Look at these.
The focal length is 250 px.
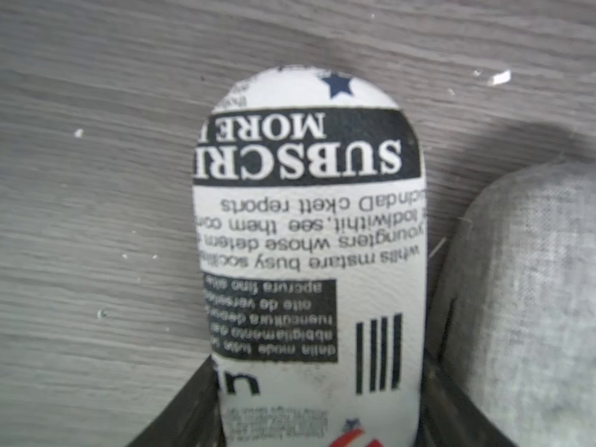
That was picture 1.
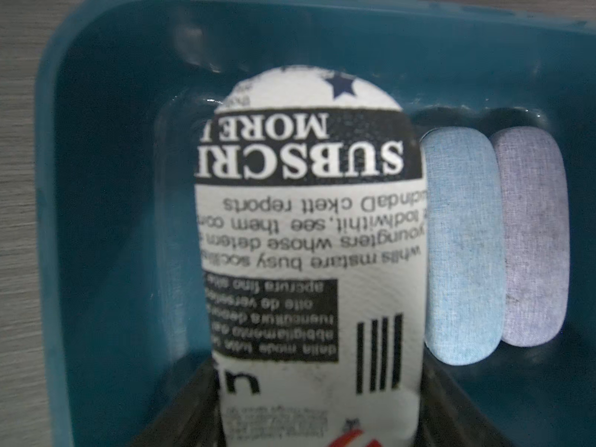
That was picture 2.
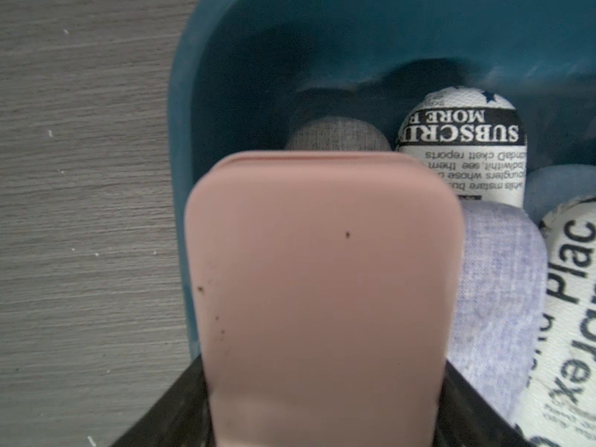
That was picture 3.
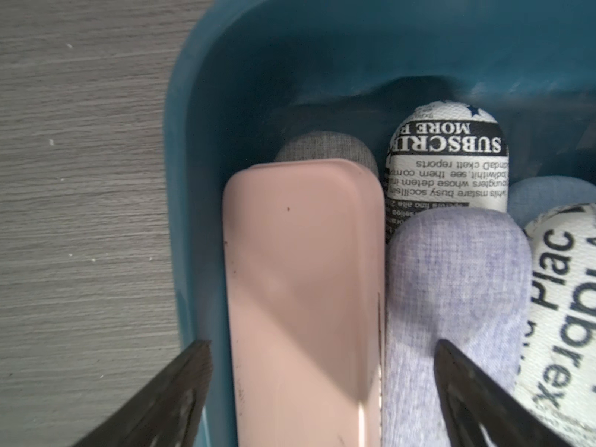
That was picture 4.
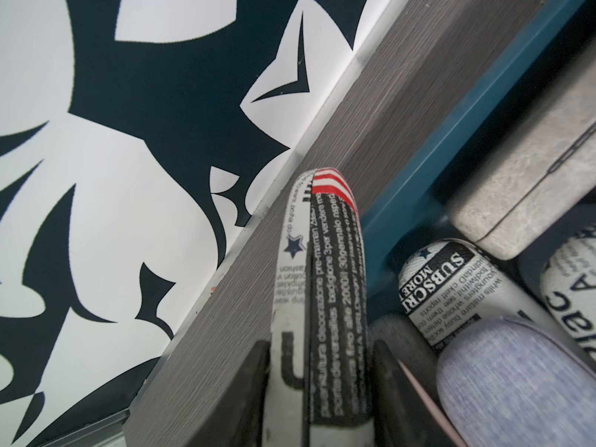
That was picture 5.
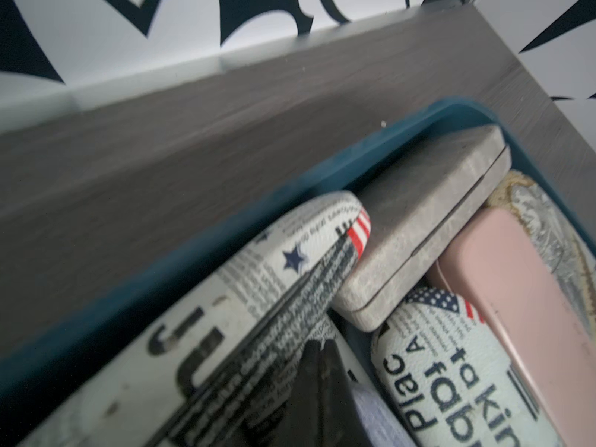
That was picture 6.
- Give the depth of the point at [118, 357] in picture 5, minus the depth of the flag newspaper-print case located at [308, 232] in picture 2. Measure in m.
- 0.302 m.
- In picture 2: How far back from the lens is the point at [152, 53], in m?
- 0.129 m.
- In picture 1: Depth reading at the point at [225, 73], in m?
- 0.076 m.
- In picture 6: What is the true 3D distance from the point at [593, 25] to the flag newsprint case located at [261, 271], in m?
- 0.653 m.
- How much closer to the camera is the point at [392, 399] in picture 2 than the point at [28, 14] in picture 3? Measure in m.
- 0.083 m.
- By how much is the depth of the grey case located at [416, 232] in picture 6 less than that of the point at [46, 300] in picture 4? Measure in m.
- 0.060 m.
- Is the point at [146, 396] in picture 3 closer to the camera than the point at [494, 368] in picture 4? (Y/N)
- N.
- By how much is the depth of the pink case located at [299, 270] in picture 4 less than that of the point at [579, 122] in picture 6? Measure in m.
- 0.337 m.
